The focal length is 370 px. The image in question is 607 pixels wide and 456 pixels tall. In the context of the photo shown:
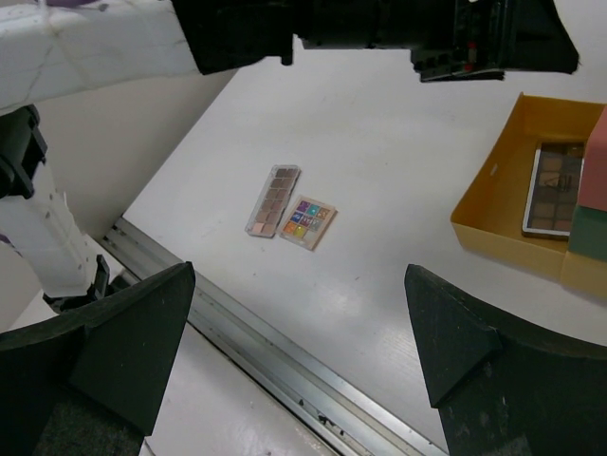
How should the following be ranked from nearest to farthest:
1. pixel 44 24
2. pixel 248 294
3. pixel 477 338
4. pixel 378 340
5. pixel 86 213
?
pixel 477 338, pixel 44 24, pixel 378 340, pixel 248 294, pixel 86 213

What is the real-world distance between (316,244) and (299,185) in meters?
0.119

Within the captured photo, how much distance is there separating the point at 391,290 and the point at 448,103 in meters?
0.298

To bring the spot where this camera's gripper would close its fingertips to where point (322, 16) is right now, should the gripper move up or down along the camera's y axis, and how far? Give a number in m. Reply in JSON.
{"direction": "up", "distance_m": 0.164}

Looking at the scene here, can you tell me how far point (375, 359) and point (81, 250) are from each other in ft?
1.237

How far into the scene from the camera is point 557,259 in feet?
1.091

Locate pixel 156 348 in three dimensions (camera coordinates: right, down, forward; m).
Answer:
(-0.049, 0.039, 0.118)

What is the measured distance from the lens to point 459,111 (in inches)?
20.92

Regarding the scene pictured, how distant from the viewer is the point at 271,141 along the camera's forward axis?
68.7cm

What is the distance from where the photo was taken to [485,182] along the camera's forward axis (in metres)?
0.413

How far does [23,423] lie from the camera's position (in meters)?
0.067

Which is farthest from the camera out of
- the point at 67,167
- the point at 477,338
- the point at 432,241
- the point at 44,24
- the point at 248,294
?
the point at 67,167

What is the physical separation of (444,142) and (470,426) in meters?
0.483

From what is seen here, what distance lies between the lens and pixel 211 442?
1.447 ft

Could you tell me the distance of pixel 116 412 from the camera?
95 millimetres

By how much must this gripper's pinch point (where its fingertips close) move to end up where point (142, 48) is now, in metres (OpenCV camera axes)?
(-0.109, -0.139, 0.101)

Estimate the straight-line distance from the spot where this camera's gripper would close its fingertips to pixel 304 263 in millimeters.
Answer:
371

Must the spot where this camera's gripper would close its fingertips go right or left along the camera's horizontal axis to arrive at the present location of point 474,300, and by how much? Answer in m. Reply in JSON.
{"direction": "right", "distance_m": 0.051}

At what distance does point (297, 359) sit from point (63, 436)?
0.396m

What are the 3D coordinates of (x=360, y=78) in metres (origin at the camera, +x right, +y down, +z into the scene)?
(0.088, -0.263, 0.665)

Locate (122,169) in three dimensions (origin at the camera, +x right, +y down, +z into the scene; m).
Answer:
(-0.416, -0.122, 0.814)

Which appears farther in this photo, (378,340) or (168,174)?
(168,174)

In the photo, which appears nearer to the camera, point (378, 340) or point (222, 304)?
point (378, 340)

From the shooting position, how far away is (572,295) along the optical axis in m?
0.359

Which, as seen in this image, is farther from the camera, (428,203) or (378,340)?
(428,203)

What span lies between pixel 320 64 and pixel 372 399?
619mm

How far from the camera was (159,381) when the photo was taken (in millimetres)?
120
